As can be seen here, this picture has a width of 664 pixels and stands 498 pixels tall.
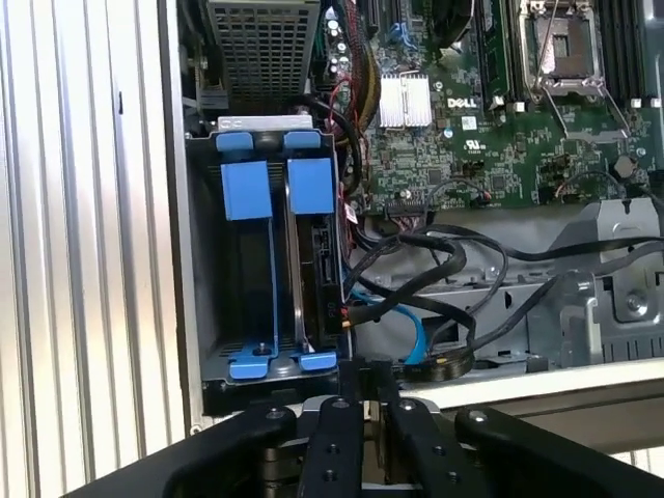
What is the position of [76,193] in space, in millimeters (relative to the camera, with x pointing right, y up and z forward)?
(-201, 48, 321)

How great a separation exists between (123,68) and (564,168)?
0.385 meters

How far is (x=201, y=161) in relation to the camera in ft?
0.662

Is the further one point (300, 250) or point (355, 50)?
point (355, 50)

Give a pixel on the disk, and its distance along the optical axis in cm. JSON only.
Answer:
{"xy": [320, 260], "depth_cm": 19.8}

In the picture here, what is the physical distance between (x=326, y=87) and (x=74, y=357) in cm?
28.8

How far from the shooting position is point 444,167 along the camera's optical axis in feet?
1.143

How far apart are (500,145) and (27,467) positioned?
1.495 feet

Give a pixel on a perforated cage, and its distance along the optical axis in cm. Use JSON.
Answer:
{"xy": [260, 47], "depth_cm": 22.6}

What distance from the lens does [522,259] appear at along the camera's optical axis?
0.342 m

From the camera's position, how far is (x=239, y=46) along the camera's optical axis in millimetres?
224

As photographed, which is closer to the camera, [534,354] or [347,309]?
[347,309]

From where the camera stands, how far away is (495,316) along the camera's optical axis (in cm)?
26.6

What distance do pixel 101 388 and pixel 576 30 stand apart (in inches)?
20.09

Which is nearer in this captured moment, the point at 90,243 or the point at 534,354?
the point at 534,354

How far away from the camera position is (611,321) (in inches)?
10.94

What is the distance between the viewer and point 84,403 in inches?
12.28

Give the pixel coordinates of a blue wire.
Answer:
(418, 347)

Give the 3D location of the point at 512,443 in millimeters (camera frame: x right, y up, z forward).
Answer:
(40, -42, 90)

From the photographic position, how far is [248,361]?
0.614ft
